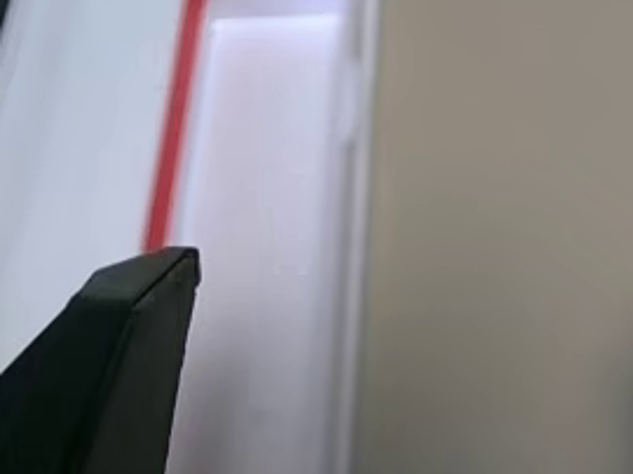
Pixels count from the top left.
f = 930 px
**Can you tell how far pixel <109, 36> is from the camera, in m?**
~0.220 meters.

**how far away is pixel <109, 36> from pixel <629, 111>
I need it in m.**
~0.119 meters.

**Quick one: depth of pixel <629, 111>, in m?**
~0.179 meters.

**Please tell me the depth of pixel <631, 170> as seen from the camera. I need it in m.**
~0.173 meters.

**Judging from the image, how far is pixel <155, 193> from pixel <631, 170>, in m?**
~0.095 meters.

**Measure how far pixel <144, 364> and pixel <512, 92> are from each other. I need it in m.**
~0.115 meters.

